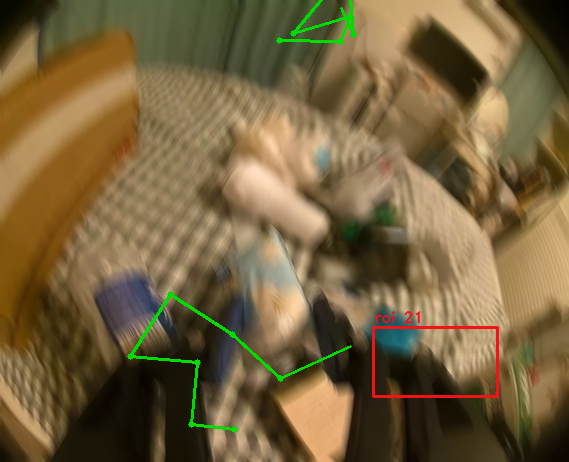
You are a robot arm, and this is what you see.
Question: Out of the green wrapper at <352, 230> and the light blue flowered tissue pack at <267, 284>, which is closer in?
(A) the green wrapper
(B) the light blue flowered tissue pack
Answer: B

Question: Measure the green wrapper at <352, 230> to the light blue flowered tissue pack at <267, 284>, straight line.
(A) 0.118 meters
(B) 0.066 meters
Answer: A

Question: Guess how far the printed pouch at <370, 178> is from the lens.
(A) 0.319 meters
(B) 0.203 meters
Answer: B

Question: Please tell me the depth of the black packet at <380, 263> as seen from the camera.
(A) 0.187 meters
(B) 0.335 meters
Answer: A

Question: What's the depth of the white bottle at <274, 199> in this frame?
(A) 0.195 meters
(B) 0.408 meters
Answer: A

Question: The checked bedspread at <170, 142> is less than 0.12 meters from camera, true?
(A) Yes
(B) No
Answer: B

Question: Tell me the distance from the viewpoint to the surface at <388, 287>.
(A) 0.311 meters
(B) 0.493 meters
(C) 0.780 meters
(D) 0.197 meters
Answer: D

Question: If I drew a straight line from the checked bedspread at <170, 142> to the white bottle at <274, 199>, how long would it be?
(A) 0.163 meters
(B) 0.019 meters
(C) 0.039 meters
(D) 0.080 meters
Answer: A

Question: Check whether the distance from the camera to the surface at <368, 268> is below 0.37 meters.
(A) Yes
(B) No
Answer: A

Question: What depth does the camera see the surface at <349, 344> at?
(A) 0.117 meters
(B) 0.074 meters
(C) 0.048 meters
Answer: B

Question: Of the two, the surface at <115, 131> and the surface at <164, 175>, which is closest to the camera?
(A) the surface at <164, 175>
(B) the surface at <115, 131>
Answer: B

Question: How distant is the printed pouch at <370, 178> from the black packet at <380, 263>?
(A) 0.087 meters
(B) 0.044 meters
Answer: A

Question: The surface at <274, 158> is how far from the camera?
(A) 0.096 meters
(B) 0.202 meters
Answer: B

